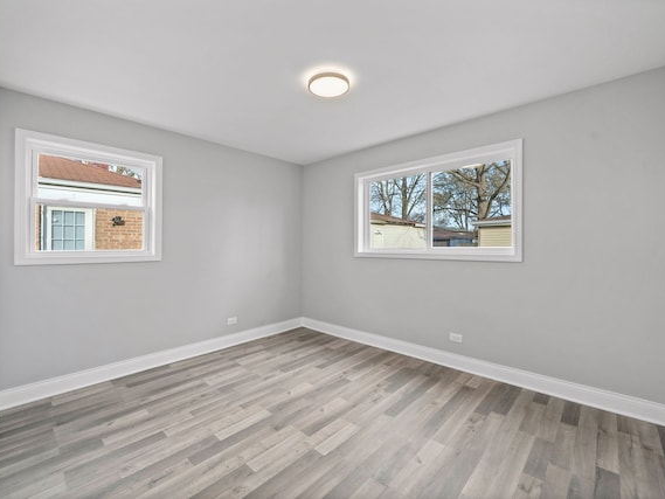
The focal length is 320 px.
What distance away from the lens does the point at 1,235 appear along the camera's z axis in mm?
2630

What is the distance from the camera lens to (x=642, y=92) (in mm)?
2317

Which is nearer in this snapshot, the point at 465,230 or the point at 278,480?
the point at 278,480

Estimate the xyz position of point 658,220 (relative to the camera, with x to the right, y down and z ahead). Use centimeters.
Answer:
(237, -21, 226)

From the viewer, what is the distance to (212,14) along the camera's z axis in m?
1.84

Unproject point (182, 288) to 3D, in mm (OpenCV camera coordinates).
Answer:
(-1698, 440, 3709)

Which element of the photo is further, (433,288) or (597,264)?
(433,288)

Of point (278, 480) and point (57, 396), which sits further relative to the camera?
point (57, 396)

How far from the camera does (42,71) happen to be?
7.96ft

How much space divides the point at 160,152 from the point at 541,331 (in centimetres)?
418

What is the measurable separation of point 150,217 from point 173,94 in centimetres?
137

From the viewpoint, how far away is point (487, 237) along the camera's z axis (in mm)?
3204

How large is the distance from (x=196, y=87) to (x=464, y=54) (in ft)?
6.74

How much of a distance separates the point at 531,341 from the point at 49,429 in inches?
151

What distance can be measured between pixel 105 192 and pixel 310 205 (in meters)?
2.55

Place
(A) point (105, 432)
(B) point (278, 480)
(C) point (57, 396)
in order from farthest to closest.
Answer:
(C) point (57, 396), (A) point (105, 432), (B) point (278, 480)

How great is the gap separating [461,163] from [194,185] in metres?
3.01

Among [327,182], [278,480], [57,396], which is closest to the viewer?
[278,480]

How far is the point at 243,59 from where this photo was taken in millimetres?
2255

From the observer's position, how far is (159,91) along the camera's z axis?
2.71m

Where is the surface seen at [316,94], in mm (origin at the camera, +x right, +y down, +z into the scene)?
(-129, -1272, 2632)

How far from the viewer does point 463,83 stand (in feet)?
8.24

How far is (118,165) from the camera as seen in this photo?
3326 millimetres
